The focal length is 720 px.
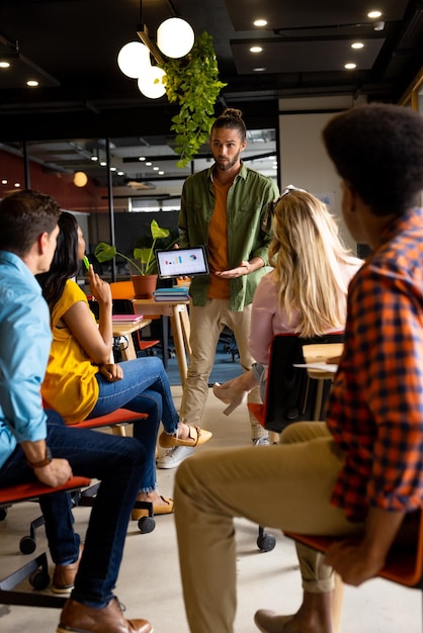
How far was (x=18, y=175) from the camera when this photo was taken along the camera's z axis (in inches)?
433

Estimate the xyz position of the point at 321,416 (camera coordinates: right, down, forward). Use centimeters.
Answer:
(38, 34, 245)

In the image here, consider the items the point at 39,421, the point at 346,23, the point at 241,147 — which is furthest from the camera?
the point at 346,23

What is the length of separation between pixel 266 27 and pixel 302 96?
3733 mm

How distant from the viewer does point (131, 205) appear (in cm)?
1116

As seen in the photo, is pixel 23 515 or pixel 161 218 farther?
pixel 161 218

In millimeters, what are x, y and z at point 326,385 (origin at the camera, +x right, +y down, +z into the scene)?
(391, 236, 2434)

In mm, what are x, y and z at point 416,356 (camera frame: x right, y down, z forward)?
(318, 62, 1111)

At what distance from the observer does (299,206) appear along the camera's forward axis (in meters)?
2.46

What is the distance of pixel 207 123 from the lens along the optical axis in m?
5.66

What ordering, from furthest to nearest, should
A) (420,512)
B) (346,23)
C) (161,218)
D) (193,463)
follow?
(161,218), (346,23), (193,463), (420,512)

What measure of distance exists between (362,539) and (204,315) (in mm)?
2753

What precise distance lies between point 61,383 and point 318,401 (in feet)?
3.04

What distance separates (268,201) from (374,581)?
86.8 inches

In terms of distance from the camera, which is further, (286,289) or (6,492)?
(286,289)

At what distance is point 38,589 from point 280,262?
1411mm

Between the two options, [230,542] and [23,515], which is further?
[23,515]

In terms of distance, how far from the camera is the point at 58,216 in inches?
83.4

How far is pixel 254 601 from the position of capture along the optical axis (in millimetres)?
2332

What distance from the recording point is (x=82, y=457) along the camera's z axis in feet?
6.73

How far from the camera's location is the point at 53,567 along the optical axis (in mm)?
2664

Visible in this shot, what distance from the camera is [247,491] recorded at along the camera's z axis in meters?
1.40

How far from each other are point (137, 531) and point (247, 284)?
154 centimetres
